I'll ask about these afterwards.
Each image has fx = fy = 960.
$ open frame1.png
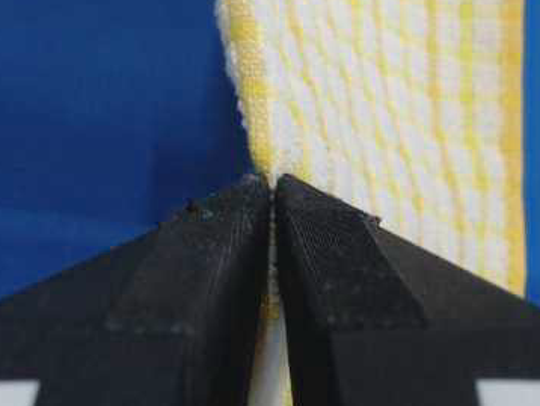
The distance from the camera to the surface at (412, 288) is 10 cm.
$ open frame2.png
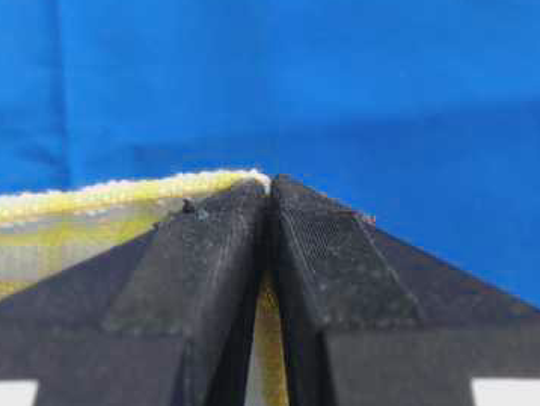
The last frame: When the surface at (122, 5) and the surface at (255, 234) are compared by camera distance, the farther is the surface at (122, 5).
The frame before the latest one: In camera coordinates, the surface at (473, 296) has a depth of 10 cm.
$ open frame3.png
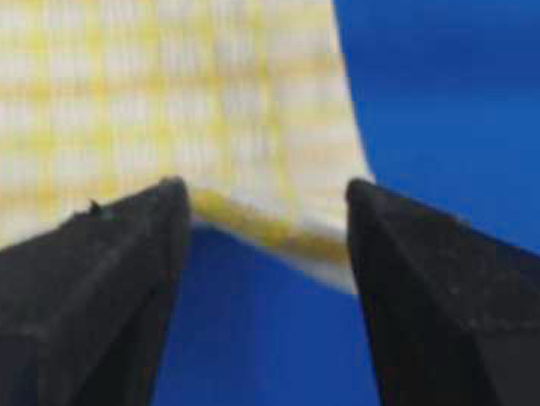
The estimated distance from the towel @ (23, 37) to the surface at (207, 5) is 5 cm.
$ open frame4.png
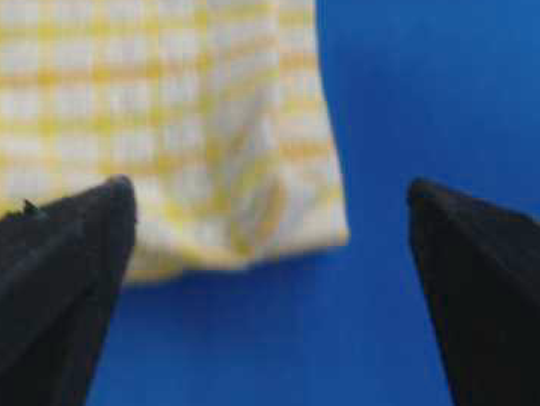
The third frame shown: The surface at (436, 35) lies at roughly 24 cm from the camera.
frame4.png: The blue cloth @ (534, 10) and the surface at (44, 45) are 14 cm apart.
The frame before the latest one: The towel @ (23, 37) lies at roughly 23 cm from the camera.
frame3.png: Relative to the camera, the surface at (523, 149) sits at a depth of 24 cm.
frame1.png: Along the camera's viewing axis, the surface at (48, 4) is 28 cm out.
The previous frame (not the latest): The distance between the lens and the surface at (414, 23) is 24 cm.
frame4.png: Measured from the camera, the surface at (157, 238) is 24 cm away.
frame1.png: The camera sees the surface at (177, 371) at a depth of 9 cm.
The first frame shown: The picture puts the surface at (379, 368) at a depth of 9 cm.
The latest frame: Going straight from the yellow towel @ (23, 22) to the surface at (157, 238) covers 7 cm.
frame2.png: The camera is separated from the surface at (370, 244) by 12 cm.
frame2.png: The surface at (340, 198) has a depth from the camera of 34 cm.
